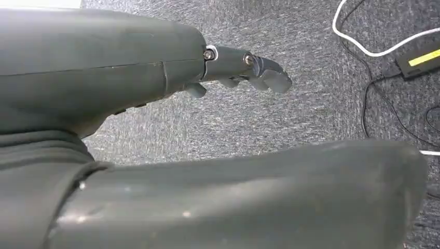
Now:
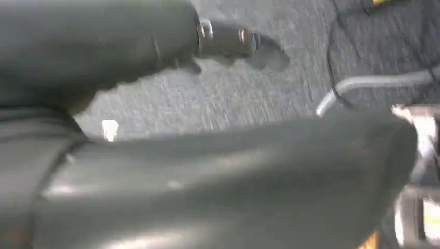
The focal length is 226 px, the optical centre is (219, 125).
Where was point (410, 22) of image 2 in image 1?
out of view
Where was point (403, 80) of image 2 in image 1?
out of view
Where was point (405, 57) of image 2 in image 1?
out of view
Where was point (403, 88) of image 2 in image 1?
out of view
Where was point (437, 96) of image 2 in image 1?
out of view
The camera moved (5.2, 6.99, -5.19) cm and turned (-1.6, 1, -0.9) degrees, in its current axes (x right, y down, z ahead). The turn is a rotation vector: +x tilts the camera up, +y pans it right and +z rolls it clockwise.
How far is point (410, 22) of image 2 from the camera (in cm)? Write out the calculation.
Match in image 1: out of view, so can't triangulate
Depth ≈ 52.1 cm
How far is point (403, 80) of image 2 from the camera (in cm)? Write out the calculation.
Match in image 1: out of view, so can't triangulate
Depth ≈ 51.0 cm
